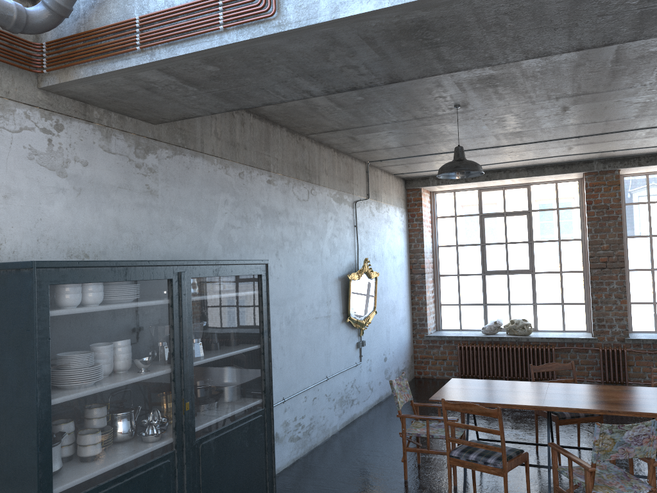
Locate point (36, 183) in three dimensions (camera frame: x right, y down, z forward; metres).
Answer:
(-1.85, -0.40, 3.61)

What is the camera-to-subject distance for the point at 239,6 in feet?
9.94

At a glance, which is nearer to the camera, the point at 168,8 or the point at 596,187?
the point at 168,8

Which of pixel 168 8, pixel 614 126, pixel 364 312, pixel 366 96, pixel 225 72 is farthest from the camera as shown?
pixel 364 312

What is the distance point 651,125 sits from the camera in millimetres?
7395

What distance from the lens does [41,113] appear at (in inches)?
144

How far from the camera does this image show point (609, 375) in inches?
383

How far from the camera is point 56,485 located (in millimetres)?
2980

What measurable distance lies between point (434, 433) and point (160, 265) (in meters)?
3.54

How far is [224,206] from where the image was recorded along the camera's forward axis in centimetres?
551

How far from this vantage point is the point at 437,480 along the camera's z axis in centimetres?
580

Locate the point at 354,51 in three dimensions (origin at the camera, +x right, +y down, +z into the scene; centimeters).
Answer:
(15, -111, 322)

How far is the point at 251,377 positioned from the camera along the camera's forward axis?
4751mm

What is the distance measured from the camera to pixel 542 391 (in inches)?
223

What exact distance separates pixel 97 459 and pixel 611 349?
8770 millimetres

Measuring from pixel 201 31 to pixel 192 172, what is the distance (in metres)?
2.11

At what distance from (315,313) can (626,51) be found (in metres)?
4.40

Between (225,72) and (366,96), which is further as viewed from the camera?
(366,96)

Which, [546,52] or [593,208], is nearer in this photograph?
[546,52]

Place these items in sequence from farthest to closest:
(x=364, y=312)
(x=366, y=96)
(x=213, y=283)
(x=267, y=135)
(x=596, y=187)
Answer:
(x=596, y=187) > (x=364, y=312) > (x=267, y=135) > (x=366, y=96) > (x=213, y=283)

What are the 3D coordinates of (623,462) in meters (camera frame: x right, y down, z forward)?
(3.17, 2.32, 6.11)

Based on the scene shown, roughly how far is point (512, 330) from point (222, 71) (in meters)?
8.56

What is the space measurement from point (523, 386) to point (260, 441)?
2.85 m
